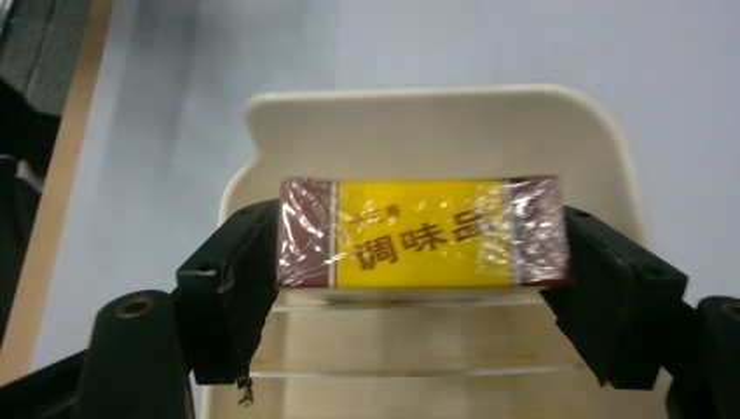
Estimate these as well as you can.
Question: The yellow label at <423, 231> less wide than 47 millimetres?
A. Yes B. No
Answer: A.

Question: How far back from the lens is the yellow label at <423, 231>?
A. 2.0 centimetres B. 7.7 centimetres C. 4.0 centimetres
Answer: B.

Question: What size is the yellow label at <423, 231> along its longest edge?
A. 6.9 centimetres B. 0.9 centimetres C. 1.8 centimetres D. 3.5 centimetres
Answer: D.

